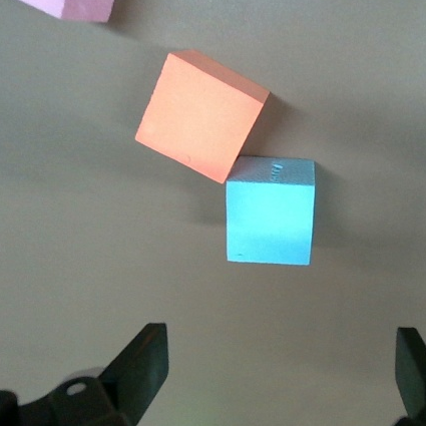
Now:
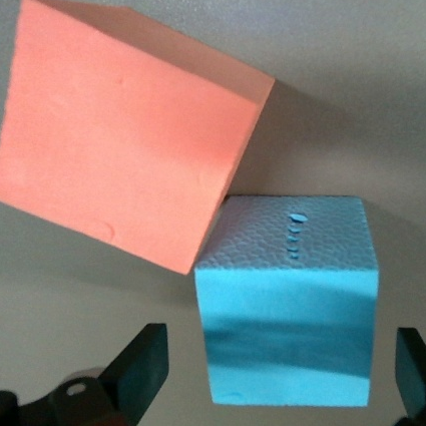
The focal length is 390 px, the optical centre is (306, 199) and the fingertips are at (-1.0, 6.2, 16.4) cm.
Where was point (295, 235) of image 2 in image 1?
[275, 172]
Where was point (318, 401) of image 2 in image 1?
[283, 260]
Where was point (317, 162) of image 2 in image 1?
[290, 140]
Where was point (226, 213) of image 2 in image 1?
[240, 162]
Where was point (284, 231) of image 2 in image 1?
[270, 170]
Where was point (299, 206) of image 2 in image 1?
[279, 162]
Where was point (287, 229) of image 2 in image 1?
[271, 170]
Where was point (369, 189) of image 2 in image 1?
[318, 156]
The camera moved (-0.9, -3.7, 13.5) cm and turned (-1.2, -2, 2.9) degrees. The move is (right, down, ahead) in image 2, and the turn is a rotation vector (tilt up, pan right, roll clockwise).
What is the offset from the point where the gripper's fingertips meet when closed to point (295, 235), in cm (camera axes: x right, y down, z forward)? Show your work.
Match in image 1: (275, 172)
Lens distortion: small
Corrected for the turn = (275, 172) rotated by (1.2, 2, -2.9) degrees = (287, 165)
Shift in y = 165 - 235 = -70 px
Pixels from centre = 165 - 199 = -34 px
Depth = (focal length × move down - pixels from centre × move ahead) / shift = (390 × (-3.7) - (-34) × 13.5) / (-70) = (-1443 - (-459)) / (-70) = -984 / (-70) = 14.1 cm
Right of the camera = (x - centre x) × depth / focal length = (295 - 306) × 14.1 / 390 = -0.4 cm
Down from the camera = (y - centre y) × depth / focal length = (235 - 199) × 14.1 / 390 = 1.3 cm
From the fingertips = (right, down, depth) - fingertips = (-0.4, 1.3, 14.1) - (-1.0, 6.2, 16.4) = (0.6, -4.9, -2.3) cm
Between the fingers? no
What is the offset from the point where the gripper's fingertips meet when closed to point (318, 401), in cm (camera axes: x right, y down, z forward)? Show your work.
Match in image 1: (283, 260)
Lens distortion: small
Corrected for the turn = (283, 260) rotated by (1.2, 2, -2.9) degrees = (300, 252)
Shift in y = 252 - 401 = -149 px
Pixels from centre = 252 - 199 = 53 px
Depth = (focal length × move down - pixels from centre × move ahead) / shift = (390 × (-3.7) - 53 × 13.5) / (-149) = (-1443 - 715.5) / (-149) = -2158.5 / (-149) = 14.5 cm
Right of the camera = (x - centre x) × depth / focal length = (318 - 306) × 14.5 / 390 = 0.4 cm
Down from the camera = (y - centre y) × depth / focal length = (401 - 199) × 14.5 / 390 = 7.5 cm
From the fingertips = (right, down, depth) - fingertips = (0.4, 7.5, 14.5) - (-1.0, 6.2, 16.4) = (1.4, 1.3, -1.9) cm
Between the fingers? maybe
